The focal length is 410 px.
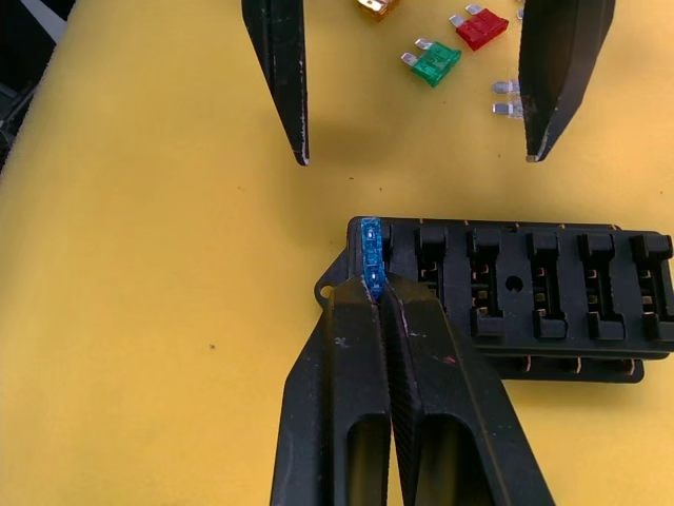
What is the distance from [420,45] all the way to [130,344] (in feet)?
0.528

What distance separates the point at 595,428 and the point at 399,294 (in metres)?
0.091

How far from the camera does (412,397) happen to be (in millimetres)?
61

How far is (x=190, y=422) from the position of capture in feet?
0.437

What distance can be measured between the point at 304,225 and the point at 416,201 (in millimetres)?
41

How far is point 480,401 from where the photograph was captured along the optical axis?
0.199ft

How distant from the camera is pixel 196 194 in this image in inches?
6.21

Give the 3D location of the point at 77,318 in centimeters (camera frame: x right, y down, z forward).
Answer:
(-9.2, 2.5, 14.6)

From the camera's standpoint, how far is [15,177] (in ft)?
0.547

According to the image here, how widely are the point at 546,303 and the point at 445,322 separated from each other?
0.065 m

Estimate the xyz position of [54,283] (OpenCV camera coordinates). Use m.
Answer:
(-0.104, 0.012, 0.150)

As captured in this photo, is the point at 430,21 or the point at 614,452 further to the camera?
the point at 430,21

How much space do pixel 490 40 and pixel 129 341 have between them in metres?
0.184

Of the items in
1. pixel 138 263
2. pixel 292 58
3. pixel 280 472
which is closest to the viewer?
pixel 280 472

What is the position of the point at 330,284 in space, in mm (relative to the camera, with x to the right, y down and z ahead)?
(-2, 12, 139)

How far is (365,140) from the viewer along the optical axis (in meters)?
0.160

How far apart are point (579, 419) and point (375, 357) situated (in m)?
0.098

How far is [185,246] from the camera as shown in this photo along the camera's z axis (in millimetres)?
152

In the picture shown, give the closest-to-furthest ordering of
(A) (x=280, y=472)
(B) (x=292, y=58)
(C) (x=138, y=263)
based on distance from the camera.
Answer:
(A) (x=280, y=472) → (B) (x=292, y=58) → (C) (x=138, y=263)

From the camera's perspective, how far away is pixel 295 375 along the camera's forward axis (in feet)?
0.217

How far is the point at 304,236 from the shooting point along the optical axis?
149 mm

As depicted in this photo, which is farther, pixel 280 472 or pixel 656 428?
pixel 656 428
